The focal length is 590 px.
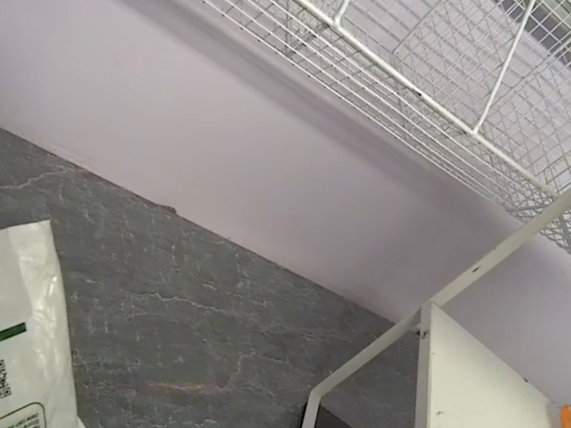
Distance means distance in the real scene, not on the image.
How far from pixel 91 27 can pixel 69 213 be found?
5.95 inches

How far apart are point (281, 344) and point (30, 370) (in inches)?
14.77

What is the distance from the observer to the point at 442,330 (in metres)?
0.452

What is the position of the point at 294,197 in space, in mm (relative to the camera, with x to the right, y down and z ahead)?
(11, -15, 625)

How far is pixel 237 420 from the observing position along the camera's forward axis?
50.6 centimetres

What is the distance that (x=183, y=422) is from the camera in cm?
47.2

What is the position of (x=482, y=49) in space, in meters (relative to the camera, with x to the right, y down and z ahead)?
(0.177, -0.136, 0.529)

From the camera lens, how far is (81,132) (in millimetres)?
561

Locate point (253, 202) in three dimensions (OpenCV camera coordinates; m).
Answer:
(-0.033, -0.009, 0.625)

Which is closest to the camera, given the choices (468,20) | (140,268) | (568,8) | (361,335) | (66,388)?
(66,388)

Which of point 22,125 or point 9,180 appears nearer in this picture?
point 9,180

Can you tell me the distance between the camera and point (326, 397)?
0.582 meters

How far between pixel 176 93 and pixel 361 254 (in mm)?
272

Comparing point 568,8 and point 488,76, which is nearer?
point 568,8

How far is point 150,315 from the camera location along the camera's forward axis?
20.41 inches

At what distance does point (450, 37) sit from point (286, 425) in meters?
0.358

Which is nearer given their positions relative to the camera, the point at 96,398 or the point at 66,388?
the point at 66,388

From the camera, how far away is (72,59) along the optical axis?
1.712ft

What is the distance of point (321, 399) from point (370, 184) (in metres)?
0.215

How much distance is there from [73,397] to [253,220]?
39.2 cm

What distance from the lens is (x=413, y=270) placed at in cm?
70.0

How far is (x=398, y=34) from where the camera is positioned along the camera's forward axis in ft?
1.691

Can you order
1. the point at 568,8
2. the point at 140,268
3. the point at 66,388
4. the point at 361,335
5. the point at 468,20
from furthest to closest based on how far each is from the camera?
the point at 361,335, the point at 140,268, the point at 468,20, the point at 568,8, the point at 66,388
